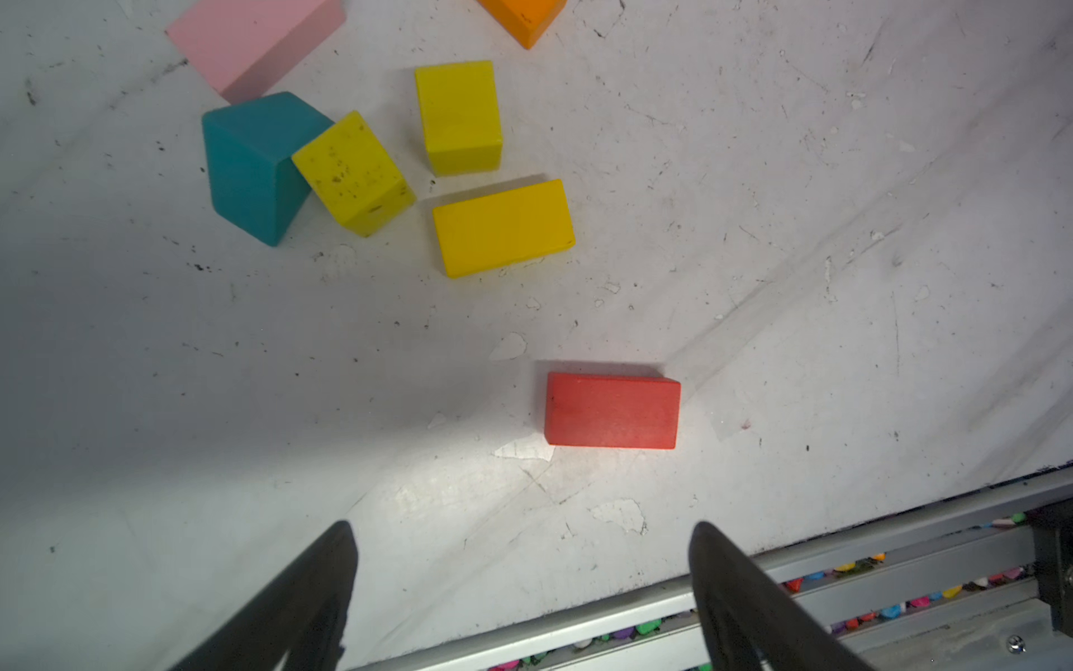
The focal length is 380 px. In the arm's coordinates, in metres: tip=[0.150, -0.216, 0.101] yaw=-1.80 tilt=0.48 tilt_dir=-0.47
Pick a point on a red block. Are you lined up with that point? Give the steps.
Red block: pixel (605, 411)
Going straight down, the gripper lands at: (500, 445)
Offset right in the image: about 0.046 m
Offset up in the image: about 0.017 m
Image right, in the arm's axes = (cos(yaw), sin(yaw)) = (cos(-1.80), sin(-1.80)) = (-0.227, -0.974)
Image up, in the arm's axes = (-sin(yaw), cos(yaw)) = (0.974, -0.227)
Move = offset right * image right + offset up * image up = 0.046 * (-0.227, -0.974) + 0.017 * (0.974, -0.227) = (0.006, -0.049) m
New position = tip + move = (0.150, -0.216) + (0.006, -0.049) = (0.156, -0.265) m
Length of the move = sqrt(0.006^2 + (-0.049)^2) = 0.049 m
Lined up (within 0.02 m)? 0.049 >= 0.02, so no
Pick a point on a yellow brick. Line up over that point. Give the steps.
Yellow brick: pixel (512, 227)
Going straight down, the gripper lands at: (500, 445)
Offset right in the image: about 0.004 m
Offset up in the image: about 0.093 m
Image right, in the arm's axes = (cos(yaw), sin(yaw)) = (cos(-1.80), sin(-1.80)) = (-0.227, -0.974)
Image up, in the arm's axes = (-sin(yaw), cos(yaw)) = (0.974, -0.227)
Move = offset right * image right + offset up * image up = 0.004 * (-0.227, -0.974) + 0.093 * (0.974, -0.227) = (0.090, -0.025) m
New position = tip + move = (0.150, -0.216) + (0.090, -0.025) = (0.240, -0.241) m
Length of the move = sqrt(0.090^2 + (-0.025)^2) = 0.093 m
Lined up before moving (within 0.02 m)? 0.093 >= 0.02, so no
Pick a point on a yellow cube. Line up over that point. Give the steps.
Yellow cube: pixel (344, 164)
Going straight down, the gripper lands at: (500, 445)
Offset right in the image: about -0.059 m
Offset up in the image: about 0.109 m
Image right, in the arm's axes = (cos(yaw), sin(yaw)) = (cos(-1.80), sin(-1.80)) = (-0.227, -0.974)
Image up, in the arm's axes = (-sin(yaw), cos(yaw)) = (0.974, -0.227)
Move = offset right * image right + offset up * image up = -0.059 * (-0.227, -0.974) + 0.109 * (0.974, -0.227) = (0.120, 0.033) m
New position = tip + move = (0.150, -0.216) + (0.120, 0.033) = (0.270, -0.183) m
Length of the move = sqrt(0.120^2 + 0.033^2) = 0.124 m
Lined up before moving (within 0.02 m)? 0.124 >= 0.02, so no
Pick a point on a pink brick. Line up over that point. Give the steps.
Pink brick: pixel (243, 40)
Going straight down, the gripper lands at: (500, 445)
Offset right in the image: about -0.102 m
Offset up in the image: about 0.159 m
Image right, in the arm's axes = (cos(yaw), sin(yaw)) = (cos(-1.80), sin(-1.80)) = (-0.227, -0.974)
Image up, in the arm's axes = (-sin(yaw), cos(yaw)) = (0.974, -0.227)
Move = offset right * image right + offset up * image up = -0.102 * (-0.227, -0.974) + 0.159 * (0.974, -0.227) = (0.178, 0.063) m
New position = tip + move = (0.150, -0.216) + (0.178, 0.063) = (0.328, -0.153) m
Length of the move = sqrt(0.178^2 + 0.063^2) = 0.189 m
Lined up before moving (within 0.02 m)? 0.189 >= 0.02, so no
